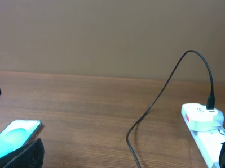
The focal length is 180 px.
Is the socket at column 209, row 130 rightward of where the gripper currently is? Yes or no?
Yes.
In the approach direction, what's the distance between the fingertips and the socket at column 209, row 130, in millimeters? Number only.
210
